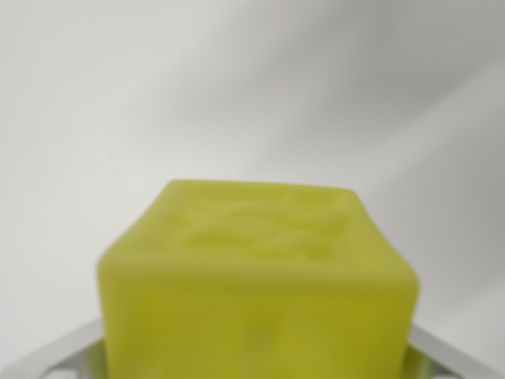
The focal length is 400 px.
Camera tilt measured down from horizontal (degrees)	72
